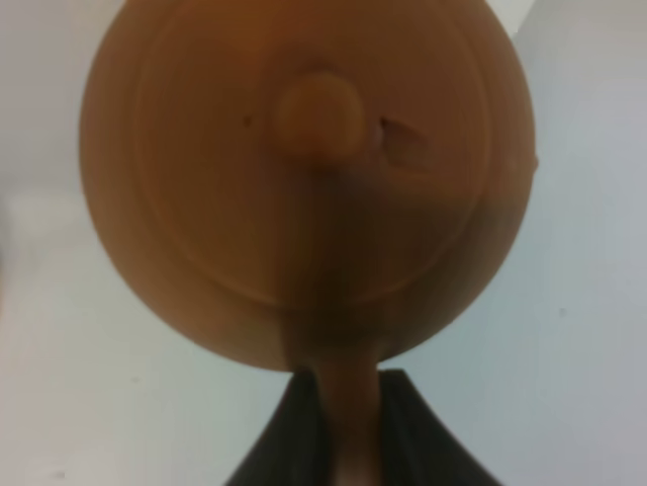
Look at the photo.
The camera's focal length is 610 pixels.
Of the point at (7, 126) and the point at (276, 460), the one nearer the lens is the point at (276, 460).
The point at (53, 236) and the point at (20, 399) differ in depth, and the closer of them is the point at (53, 236).
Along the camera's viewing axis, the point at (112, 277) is 9.6 inches out.
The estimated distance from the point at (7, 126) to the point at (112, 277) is 3.3 inches.
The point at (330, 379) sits 4.2 inches from the camera.
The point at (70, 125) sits 7.5 inches from the camera.
